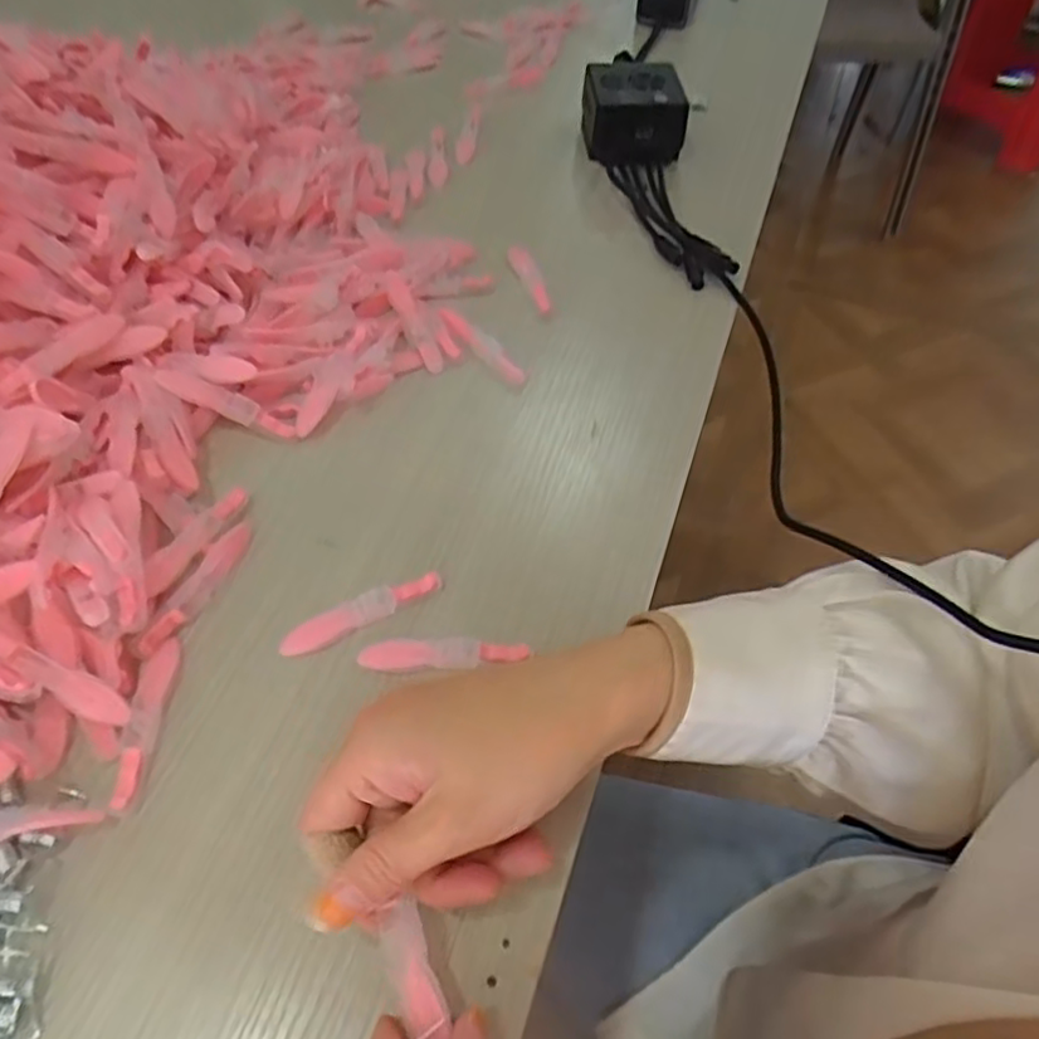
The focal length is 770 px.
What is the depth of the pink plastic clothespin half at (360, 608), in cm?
36.3
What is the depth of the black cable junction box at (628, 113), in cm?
62.6
